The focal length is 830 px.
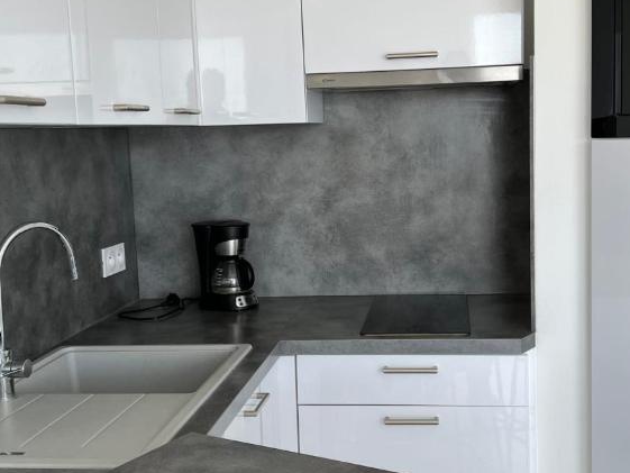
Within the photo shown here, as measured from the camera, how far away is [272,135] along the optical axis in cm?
296

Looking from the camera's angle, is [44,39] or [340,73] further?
[340,73]

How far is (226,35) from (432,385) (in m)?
1.22

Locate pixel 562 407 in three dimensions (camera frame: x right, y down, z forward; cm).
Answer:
(69, 48, 229)

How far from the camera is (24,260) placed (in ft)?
7.40

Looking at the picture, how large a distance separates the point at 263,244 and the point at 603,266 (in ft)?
4.21

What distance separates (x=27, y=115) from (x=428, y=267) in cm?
172

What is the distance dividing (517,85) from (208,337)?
1326mm

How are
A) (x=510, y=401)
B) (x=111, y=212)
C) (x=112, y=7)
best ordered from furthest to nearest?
(x=111, y=212) > (x=510, y=401) > (x=112, y=7)

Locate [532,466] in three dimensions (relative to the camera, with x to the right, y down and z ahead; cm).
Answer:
(62, 66, 234)

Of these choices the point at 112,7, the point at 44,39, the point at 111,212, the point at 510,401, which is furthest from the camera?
the point at 111,212

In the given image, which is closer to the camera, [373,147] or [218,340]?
[218,340]

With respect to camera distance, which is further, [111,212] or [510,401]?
[111,212]

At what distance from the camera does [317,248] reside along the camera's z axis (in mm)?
2981

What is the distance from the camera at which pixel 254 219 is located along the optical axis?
3007 mm

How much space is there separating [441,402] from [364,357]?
25 centimetres

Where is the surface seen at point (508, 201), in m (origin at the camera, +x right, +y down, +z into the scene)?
(0.67, -0.12, 2.83)

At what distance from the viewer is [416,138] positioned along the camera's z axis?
287 cm

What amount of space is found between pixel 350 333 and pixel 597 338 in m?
0.70

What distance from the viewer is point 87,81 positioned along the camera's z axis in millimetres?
1766

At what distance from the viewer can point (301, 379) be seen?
7.84ft

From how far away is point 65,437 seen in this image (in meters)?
1.66

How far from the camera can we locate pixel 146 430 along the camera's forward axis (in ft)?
5.44
